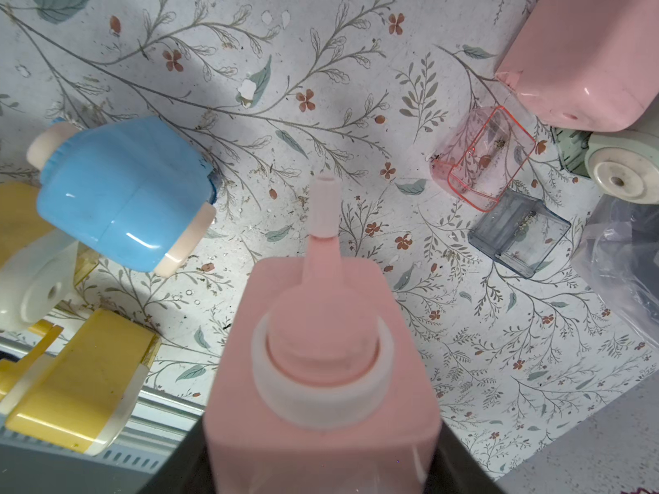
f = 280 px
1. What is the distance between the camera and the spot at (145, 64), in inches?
6.7 inches.
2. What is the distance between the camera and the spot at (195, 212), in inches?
5.8 inches.
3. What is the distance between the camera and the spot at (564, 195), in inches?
10.7 inches.
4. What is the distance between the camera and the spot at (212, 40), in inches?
6.8 inches.
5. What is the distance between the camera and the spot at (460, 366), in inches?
14.2 inches.
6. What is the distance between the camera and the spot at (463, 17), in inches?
7.5 inches.
